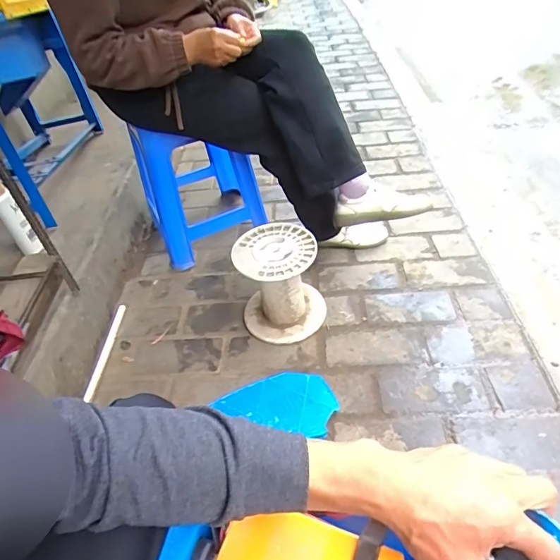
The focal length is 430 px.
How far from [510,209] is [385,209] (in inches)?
33.40

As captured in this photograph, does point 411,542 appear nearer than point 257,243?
Yes

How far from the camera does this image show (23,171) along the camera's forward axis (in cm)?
134.7

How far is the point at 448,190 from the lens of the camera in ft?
5.259

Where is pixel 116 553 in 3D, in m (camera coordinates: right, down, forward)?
(-0.127, 0.212, 0.336)

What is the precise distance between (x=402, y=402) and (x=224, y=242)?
0.788 m

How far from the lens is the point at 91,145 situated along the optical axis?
2014mm

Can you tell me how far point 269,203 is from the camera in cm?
167.3

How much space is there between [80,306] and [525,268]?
1228 mm

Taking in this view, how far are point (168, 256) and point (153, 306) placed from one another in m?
0.216

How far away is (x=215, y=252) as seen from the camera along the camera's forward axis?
1.460m

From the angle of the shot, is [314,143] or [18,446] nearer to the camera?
[18,446]

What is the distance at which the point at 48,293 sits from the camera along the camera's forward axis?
1.076 metres

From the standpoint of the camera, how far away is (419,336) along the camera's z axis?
1.090 m

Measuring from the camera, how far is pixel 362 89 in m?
2.409

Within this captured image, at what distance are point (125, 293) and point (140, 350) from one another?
0.863ft

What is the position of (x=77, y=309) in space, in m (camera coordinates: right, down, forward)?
(-0.526, 0.078, 1.123)

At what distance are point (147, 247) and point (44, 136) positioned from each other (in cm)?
98.7

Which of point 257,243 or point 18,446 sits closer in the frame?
point 18,446

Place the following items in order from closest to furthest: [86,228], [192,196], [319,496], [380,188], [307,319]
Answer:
[319,496]
[380,188]
[307,319]
[86,228]
[192,196]

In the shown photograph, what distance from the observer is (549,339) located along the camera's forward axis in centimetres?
104.6

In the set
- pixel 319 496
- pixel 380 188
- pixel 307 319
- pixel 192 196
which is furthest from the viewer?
pixel 192 196

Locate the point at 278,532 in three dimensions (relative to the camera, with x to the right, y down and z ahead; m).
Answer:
(-0.001, 0.220, 0.377)
